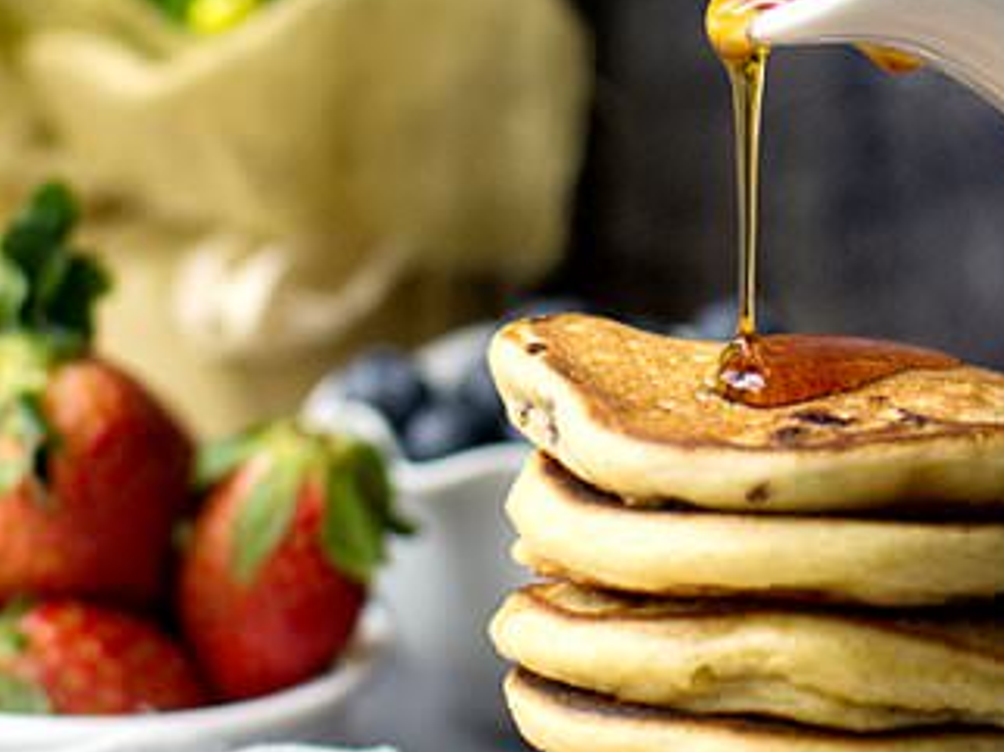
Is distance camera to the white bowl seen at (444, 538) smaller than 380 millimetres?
no
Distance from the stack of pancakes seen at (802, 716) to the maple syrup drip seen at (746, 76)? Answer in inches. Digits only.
4.0
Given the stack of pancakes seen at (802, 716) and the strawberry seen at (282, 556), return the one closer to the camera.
stack of pancakes
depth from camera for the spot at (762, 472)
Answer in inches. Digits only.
21.1
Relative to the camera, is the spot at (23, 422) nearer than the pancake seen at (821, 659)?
no
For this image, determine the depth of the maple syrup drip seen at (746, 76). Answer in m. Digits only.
0.583
